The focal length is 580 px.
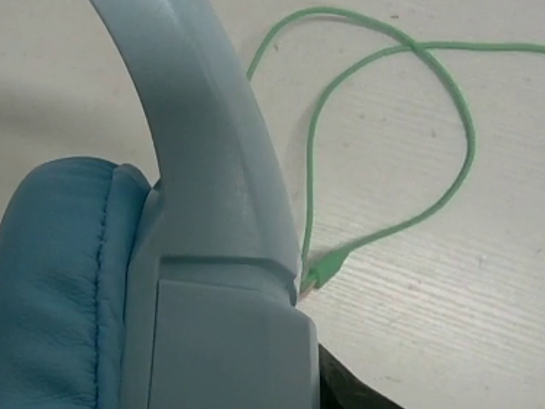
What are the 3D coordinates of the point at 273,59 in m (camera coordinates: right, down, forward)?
(0.000, -0.087, 0.356)

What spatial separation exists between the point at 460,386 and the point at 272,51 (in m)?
0.23

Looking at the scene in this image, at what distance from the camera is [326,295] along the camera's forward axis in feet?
1.13

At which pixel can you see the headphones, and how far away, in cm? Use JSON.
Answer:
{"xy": [212, 387], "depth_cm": 7.9}

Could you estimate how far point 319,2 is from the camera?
360 millimetres

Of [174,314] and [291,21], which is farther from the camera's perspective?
[291,21]

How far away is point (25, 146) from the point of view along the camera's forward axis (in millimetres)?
345

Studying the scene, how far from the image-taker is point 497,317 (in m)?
0.35

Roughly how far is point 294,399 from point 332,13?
31.3 cm

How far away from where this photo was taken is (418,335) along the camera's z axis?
344 millimetres

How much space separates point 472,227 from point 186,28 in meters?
0.29

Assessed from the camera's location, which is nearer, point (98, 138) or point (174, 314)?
point (174, 314)

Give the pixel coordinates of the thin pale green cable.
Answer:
(421, 47)

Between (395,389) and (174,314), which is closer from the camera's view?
(174,314)

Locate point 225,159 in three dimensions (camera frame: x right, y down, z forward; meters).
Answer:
(-0.007, -0.007, 0.091)

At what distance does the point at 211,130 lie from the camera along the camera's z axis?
91mm

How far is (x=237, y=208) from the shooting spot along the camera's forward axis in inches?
3.52

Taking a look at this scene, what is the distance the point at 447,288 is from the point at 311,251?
0.08m

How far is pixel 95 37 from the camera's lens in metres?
0.35
